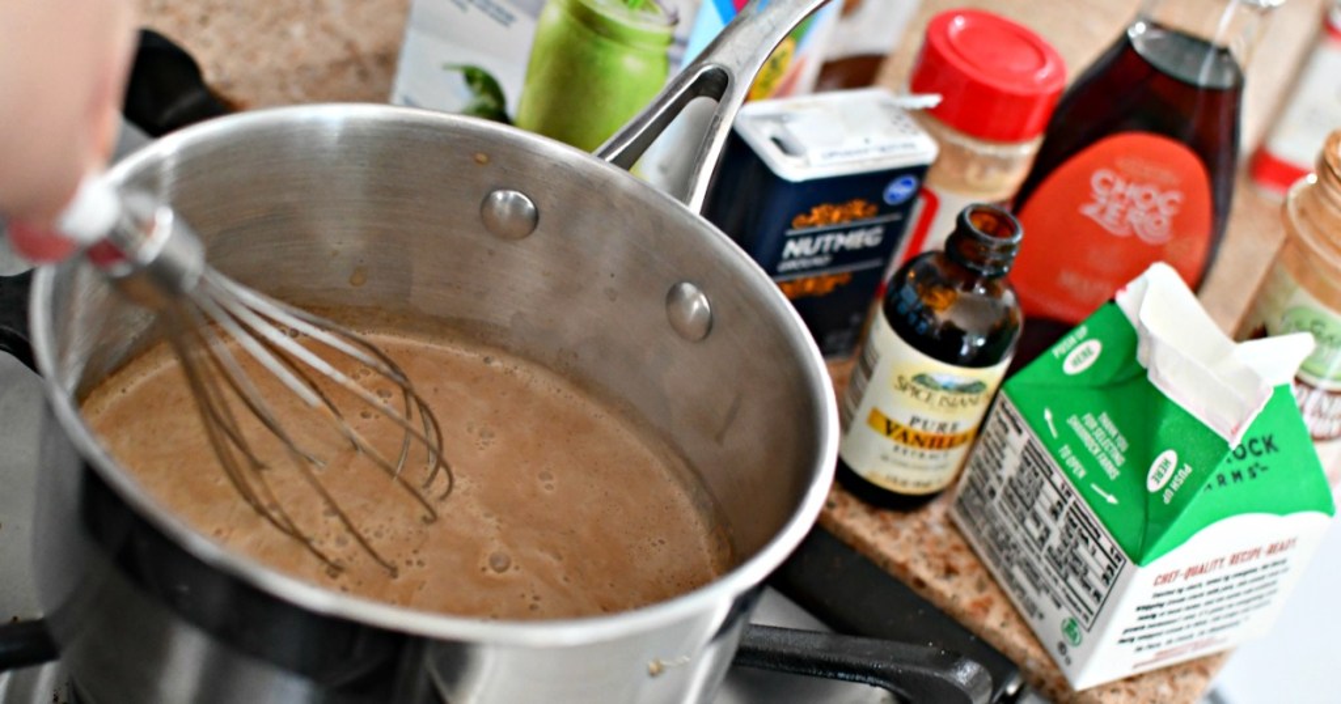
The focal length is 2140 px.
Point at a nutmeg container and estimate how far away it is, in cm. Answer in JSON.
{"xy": [824, 199], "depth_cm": 69.2}
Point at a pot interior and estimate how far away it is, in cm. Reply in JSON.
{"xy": [495, 283], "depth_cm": 64.3}
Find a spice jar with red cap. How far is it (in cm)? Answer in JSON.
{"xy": [981, 114], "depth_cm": 71.2}
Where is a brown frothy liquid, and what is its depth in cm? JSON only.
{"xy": [502, 505], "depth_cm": 60.9}
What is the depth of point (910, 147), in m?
0.697
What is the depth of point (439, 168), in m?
0.603
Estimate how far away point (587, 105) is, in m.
0.695
